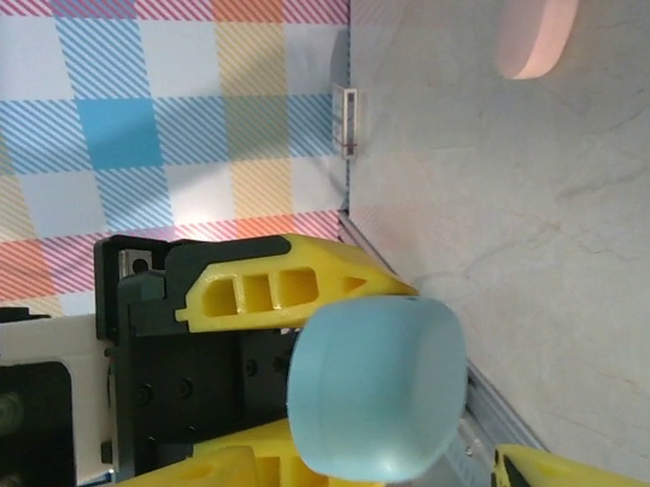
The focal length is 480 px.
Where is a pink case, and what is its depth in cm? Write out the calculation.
Location: (533, 33)
Opposite edges: (498, 39), (567, 39)
Span in pixels = 567 − 498 = 69 px
Actual span ≈ 3.9 cm
Distance = focal length × actual span ÷ span in pixels = 480 × 3.9 ÷ 69 = 27.1 cm
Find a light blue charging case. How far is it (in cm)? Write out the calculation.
Location: (378, 374)
Opposite edges: (376, 297), (376, 480)
Span in pixels = 480 − 297 = 183 px
Actual span ≈ 3.9 cm
Distance = focal length × actual span ÷ span in pixels = 480 × 3.9 ÷ 183 = 10.2 cm
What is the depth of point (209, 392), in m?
0.168
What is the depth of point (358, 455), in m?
0.096
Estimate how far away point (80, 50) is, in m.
0.555
